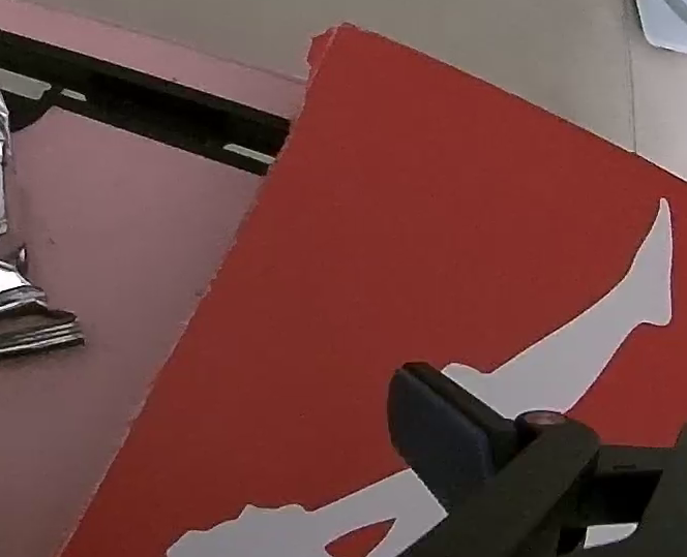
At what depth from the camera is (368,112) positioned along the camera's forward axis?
217 millimetres

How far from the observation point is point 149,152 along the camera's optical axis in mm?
247

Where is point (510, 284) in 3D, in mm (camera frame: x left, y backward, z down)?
(-46, -210, 2)

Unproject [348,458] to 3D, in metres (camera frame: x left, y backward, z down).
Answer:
(-0.002, -0.186, 0.044)

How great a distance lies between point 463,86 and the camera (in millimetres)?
227

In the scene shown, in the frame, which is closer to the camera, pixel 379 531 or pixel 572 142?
pixel 379 531

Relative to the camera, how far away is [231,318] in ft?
0.625

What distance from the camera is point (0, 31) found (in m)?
0.250

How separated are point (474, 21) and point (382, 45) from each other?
0.439m

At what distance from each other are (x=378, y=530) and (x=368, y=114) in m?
0.113

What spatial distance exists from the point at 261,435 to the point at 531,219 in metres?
0.097

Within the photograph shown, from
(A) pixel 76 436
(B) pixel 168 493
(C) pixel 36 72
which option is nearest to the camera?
(B) pixel 168 493

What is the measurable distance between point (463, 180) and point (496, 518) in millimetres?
150

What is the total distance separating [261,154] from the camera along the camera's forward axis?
262mm

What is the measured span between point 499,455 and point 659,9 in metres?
0.687

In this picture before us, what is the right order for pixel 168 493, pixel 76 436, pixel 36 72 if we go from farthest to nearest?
1. pixel 36 72
2. pixel 76 436
3. pixel 168 493

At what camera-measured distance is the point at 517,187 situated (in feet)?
0.721

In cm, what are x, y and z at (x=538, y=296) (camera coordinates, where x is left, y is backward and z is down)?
(-5.5, -21.0, 0.6)

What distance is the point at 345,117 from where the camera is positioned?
0.705 feet

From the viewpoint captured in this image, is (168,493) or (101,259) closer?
(168,493)

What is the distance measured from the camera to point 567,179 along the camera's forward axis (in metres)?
0.224

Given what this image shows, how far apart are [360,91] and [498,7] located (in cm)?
47.4
